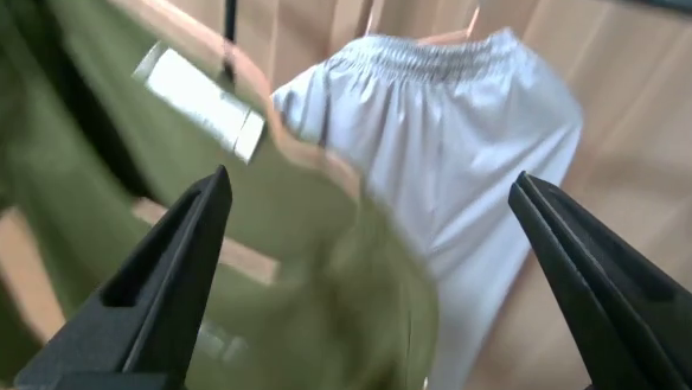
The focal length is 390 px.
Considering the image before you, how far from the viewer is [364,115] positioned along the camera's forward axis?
40.9 cm

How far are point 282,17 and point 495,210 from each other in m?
0.604

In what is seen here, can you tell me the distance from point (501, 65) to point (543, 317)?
0.684 metres

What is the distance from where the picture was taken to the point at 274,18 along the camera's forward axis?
0.848 metres

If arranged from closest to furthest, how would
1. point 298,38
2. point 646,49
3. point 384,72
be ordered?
point 384,72
point 646,49
point 298,38

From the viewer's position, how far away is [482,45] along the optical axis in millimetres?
414

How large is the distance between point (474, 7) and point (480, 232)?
0.379m

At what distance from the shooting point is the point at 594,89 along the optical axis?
24.70 inches

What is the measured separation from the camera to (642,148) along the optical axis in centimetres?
62.8

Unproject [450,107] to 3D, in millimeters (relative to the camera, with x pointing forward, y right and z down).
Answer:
(457, 124, -104)

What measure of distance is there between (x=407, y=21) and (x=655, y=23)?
1.244ft

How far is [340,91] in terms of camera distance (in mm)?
400

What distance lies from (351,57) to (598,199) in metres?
0.574

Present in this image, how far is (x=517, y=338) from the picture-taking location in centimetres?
95.9

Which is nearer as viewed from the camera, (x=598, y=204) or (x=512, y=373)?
(x=598, y=204)

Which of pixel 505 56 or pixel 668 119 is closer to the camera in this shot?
pixel 505 56

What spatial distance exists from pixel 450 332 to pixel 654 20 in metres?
0.643

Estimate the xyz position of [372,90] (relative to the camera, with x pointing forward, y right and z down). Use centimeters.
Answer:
(39.7, 2.7, -10.7)

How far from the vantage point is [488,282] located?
2.357 ft

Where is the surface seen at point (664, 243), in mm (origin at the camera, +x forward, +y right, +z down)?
(673, 563, 86)

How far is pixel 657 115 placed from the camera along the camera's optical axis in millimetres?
596

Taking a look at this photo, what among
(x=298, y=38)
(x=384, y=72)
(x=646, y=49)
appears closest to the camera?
(x=384, y=72)

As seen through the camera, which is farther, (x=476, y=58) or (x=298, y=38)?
(x=298, y=38)
